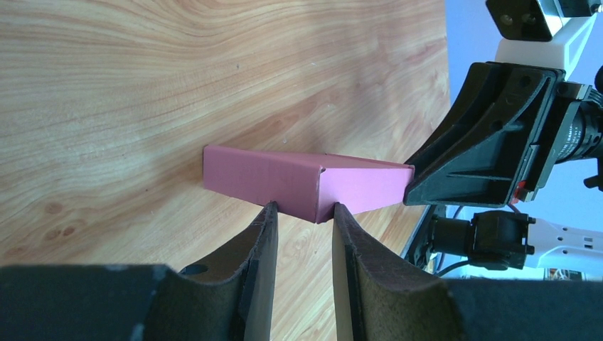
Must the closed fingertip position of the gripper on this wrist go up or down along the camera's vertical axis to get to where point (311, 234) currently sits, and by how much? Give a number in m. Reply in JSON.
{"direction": "down", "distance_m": 0.036}

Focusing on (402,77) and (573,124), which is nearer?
(573,124)

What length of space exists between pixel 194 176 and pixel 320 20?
17.6 centimetres

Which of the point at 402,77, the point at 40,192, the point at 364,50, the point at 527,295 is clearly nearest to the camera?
the point at 527,295

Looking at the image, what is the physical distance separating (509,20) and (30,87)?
0.927 feet

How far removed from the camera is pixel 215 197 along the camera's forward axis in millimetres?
184

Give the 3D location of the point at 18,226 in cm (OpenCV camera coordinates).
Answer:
(-10.8, 2.0, 11.4)

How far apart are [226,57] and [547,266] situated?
50.6 cm

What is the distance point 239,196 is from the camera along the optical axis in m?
0.160

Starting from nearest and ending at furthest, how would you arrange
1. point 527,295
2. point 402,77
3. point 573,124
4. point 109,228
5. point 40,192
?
1. point 527,295
2. point 40,192
3. point 109,228
4. point 573,124
5. point 402,77

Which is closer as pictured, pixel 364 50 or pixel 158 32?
pixel 158 32

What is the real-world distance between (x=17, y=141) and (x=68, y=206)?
0.098ft

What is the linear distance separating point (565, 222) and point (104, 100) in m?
0.891

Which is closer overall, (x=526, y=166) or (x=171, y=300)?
(x=171, y=300)

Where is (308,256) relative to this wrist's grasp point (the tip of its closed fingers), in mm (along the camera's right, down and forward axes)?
(3, 55, 117)

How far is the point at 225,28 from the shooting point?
184 millimetres

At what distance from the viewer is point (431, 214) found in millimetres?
546

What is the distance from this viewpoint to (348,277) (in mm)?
79

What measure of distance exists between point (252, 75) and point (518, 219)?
45.9 cm

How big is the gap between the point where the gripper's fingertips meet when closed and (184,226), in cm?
7.0

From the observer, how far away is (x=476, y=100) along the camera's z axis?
0.228m

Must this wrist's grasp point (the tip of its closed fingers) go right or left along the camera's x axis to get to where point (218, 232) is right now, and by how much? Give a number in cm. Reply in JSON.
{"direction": "left", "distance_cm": 5.3}

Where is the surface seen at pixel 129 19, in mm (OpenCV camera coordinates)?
(-82, -71, 141)

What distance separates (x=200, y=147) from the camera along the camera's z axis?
0.175 metres

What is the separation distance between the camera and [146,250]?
15.3 cm

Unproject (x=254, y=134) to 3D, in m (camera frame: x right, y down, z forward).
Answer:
(-0.035, -0.026, 0.208)

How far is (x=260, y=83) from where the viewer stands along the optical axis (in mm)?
210
